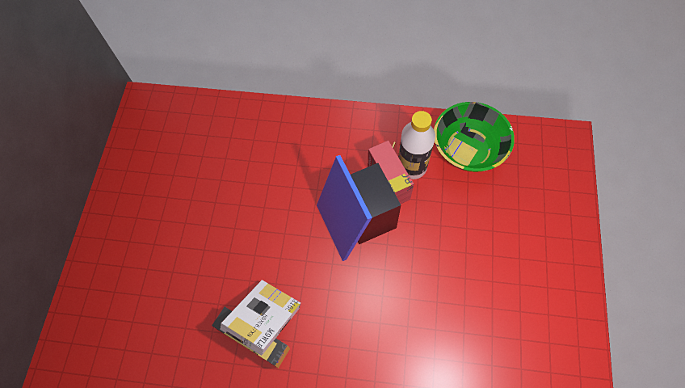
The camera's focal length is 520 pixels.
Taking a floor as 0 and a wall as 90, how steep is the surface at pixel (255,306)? 31 degrees
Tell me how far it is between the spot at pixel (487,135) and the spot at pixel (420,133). 0.201 m
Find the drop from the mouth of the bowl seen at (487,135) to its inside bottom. 0.046 m
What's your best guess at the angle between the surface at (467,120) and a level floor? 53 degrees
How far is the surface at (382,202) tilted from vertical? 90 degrees
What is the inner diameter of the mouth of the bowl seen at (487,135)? 0.129 m
